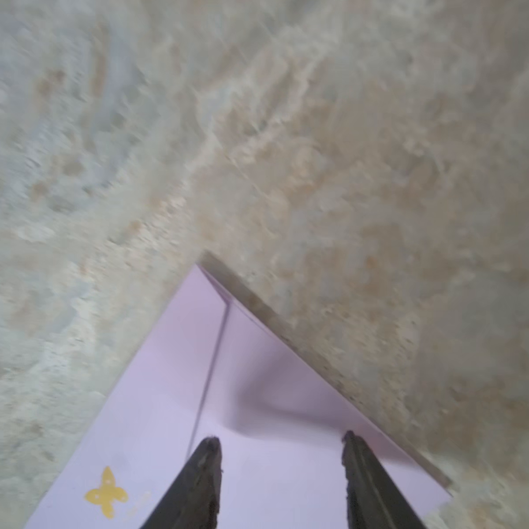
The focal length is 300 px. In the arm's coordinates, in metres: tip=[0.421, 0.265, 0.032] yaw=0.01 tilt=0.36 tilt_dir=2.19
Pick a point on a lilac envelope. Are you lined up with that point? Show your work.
Lilac envelope: pixel (214, 377)
Going straight down, the gripper lands at: (290, 421)
Gap right in the picture ≈ -0.029 m
Gap up in the picture ≈ 0.012 m
Picture right, in the arm's axes = (cos(yaw), sin(yaw)) = (cos(0.01), sin(0.01)) = (1.000, 0.010)
Picture up, in the arm's axes = (-sin(yaw), cos(yaw)) = (-0.010, 1.000)
Move = gap right · picture right + gap up · picture up = -0.029 · (1.000, 0.010) + 0.012 · (-0.010, 1.000) = (-0.029, 0.012) m
Goal = tip + move = (0.421, 0.265) + (-0.029, 0.012) = (0.392, 0.277) m
Distance to move = √((-0.029)² + 0.012²) = 0.031 m
Lined up (within 0.02 m)? 0.031 ≥ 0.02, so no
